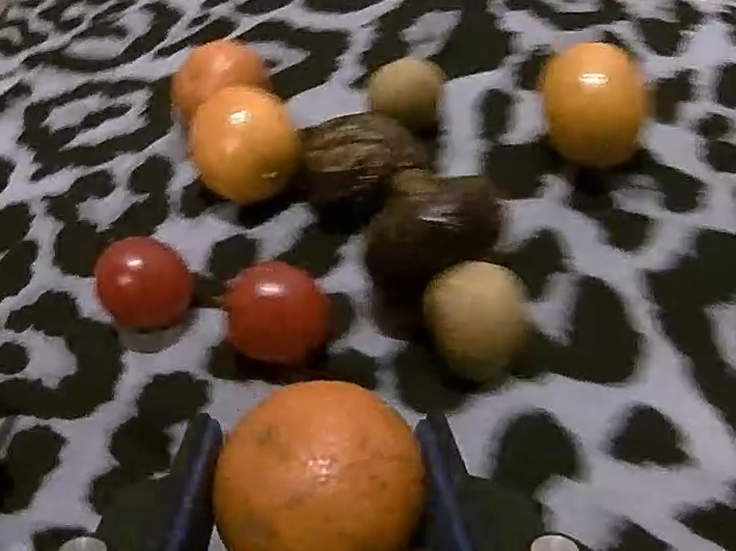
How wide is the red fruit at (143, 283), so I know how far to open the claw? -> That'd be about 0.029 metres.
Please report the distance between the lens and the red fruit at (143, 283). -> Somewhere near 0.177 metres.
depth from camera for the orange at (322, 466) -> The depth is 0.103 metres.
